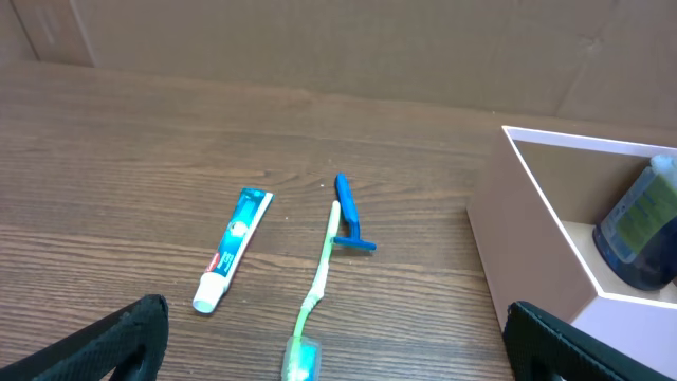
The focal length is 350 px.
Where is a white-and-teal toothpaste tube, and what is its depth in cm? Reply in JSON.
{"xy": [255, 200], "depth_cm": 34.2}
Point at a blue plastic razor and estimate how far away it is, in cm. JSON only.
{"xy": [351, 241], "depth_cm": 31.4}
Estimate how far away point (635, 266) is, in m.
0.311
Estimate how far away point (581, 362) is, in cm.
6.6
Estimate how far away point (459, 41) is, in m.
0.538
